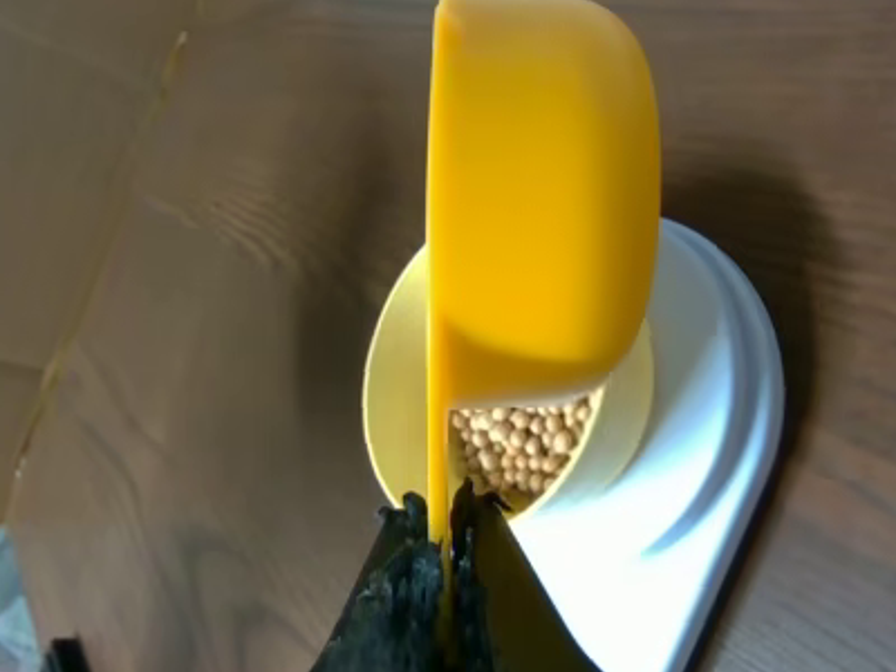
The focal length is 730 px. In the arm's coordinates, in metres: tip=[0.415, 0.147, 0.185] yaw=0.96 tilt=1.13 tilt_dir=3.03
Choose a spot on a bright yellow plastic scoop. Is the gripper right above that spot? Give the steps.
Bright yellow plastic scoop: pixel (543, 178)
Going straight down, the gripper lands at: (887, 641)
Gap right in the image ≈ 0.028 m, after correcting for the viewing angle (in raw pixels, the point is left of the landing spot)
Gap up in the image ≈ 0.045 m
Image right, in the arm's axes = (cos(yaw), sin(yaw)) = (cos(0.96), sin(0.96)) = (0.574, 0.819)
Image up, in the arm's axes = (-sin(yaw), cos(yaw)) = (-0.819, 0.574)
Move = gap right * image right + gap up * image up = 0.028 * (0.574, 0.819) + 0.045 * (-0.819, 0.574) = (-0.021, 0.049) m
Goal = tip + move = (0.415, 0.147) + (-0.021, 0.049) = (0.394, 0.196) m
Length of the move = sqrt((-0.021)^2 + 0.049^2) = 0.053 m
Lined up (within 0.02 m)? 0.053 >= 0.02, so no
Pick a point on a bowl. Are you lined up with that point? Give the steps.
Bowl: pixel (393, 395)
Going straight down, the gripper lands at: (887, 641)
Gap right in the image ≈ -0.139 m
Gap up in the image ≈ 0.094 m
Image right, in the arm's axes = (cos(yaw), sin(yaw)) = (cos(0.96), sin(0.96)) = (0.574, 0.819)
Image up, in the arm's axes = (-sin(yaw), cos(yaw)) = (-0.819, 0.574)
Move = gap right * image right + gap up * image up = -0.139 * (0.574, 0.819) + 0.094 * (-0.819, 0.574) = (-0.157, -0.060) m
Goal = tip + move = (0.415, 0.147) + (-0.157, -0.060) = (0.258, 0.087) m
Length of the move = sqrt((-0.157)^2 + (-0.060)^2) = 0.168 m
Lined up (within 0.02 m)? 0.168 >= 0.02, so no
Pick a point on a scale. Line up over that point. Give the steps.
Scale: pixel (632, 585)
Going straight down, the gripper lands at: (887, 641)
Gap right in the image ≈ -0.070 m
Gap up in the image ≈ 0.019 m
Image right, in the arm's axes = (cos(yaw), sin(yaw)) = (cos(0.96), sin(0.96)) = (0.574, 0.819)
Image up, in the arm's axes = (-sin(yaw), cos(yaw)) = (-0.819, 0.574)
Move = gap right * image right + gap up * image up = -0.070 * (0.574, 0.819) + 0.019 * (-0.819, 0.574) = (-0.056, -0.046) m
Goal = tip + move = (0.415, 0.147) + (-0.056, -0.046) = (0.359, 0.101) m
Length of the move = sqrt((-0.056)^2 + (-0.046)^2) = 0.072 m
Lined up before moving (within 0.02 m)? 0.072 >= 0.02, so no
